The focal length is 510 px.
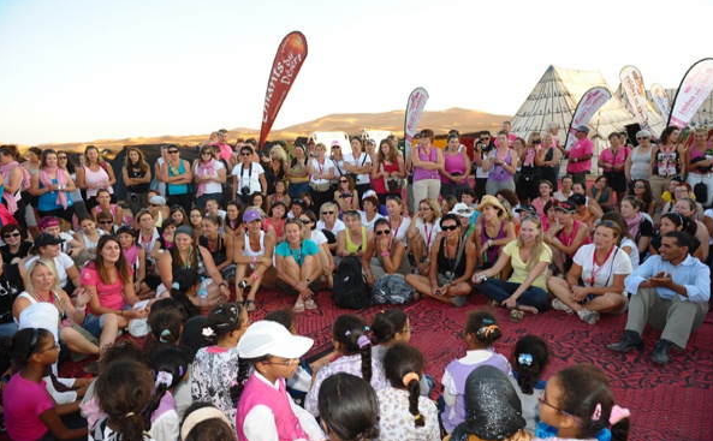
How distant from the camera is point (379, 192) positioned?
26.3 ft

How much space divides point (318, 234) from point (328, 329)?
132 cm

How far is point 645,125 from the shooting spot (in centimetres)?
1229

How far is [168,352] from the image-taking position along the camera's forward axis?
280cm

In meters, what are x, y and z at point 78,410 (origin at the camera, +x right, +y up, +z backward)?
(-1.83, -1.25, -3.35)

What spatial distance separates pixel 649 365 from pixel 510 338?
41.7 inches

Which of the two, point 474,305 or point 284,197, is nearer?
point 474,305

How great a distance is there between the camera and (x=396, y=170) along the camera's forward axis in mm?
7780

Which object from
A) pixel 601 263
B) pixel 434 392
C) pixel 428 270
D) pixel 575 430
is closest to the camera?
pixel 575 430

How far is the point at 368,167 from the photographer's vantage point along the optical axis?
8178 millimetres

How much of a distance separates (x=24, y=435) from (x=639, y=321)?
433cm

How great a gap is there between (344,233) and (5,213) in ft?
12.6

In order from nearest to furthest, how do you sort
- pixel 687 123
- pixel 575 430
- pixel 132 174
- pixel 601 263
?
1. pixel 575 430
2. pixel 601 263
3. pixel 132 174
4. pixel 687 123

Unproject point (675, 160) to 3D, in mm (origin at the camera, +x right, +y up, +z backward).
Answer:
(4480, 845, -7146)

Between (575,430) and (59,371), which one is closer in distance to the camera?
(575,430)

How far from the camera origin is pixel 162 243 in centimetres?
591

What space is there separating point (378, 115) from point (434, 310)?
104 feet

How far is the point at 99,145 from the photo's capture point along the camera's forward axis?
535 inches

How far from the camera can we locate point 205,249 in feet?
18.2

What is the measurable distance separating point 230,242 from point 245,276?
50cm

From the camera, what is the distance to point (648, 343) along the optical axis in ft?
13.7

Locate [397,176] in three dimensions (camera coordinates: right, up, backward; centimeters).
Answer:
(63, 68, -782)

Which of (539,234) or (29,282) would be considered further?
(539,234)
